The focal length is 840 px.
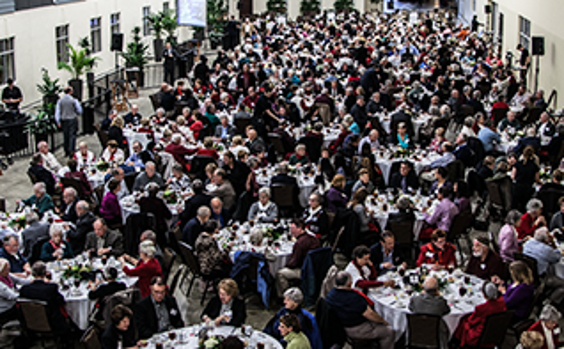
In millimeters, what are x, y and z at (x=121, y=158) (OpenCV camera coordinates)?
(-3026, -302, 15716)

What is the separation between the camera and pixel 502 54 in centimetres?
3373

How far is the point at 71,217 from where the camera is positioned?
12.6 metres

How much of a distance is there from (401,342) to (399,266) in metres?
0.96

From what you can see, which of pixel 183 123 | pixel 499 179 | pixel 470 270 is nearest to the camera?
pixel 470 270

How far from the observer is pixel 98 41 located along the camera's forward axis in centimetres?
3270

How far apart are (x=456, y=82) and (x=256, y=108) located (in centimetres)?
531

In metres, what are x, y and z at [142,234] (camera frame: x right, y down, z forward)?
(-1.98, 0.85, 11.92)

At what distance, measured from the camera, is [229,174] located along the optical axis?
1409 cm

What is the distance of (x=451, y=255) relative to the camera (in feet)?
36.6

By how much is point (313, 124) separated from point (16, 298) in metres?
9.22

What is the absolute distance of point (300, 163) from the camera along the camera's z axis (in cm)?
1498

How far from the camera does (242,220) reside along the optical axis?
13.2 m

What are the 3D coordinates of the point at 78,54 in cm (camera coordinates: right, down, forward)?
(-676, -401, 2756)

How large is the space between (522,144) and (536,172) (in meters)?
2.27

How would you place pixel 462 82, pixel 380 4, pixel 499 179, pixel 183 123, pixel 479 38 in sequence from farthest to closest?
pixel 380 4 > pixel 479 38 > pixel 462 82 > pixel 183 123 > pixel 499 179

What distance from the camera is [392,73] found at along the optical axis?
25865 mm

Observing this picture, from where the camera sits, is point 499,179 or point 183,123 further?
point 183,123

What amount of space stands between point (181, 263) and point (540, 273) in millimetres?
5105

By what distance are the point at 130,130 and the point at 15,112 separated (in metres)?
4.94

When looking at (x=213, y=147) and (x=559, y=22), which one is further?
(x=559, y=22)

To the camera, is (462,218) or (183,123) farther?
(183,123)

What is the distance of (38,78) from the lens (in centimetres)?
2731
